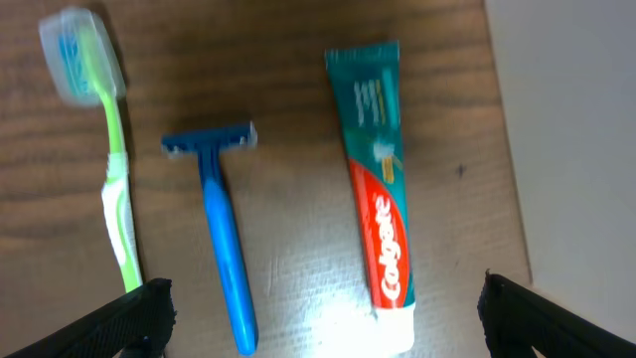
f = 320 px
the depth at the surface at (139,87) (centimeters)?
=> 15.1 cm.
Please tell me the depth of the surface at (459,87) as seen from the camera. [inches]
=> 6.3 in.
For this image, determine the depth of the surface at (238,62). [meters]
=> 0.152 m.
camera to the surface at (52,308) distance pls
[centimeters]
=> 16.1 cm.
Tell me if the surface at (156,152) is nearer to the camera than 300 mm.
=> Yes.
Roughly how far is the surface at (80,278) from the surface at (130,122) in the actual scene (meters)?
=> 0.082 m.
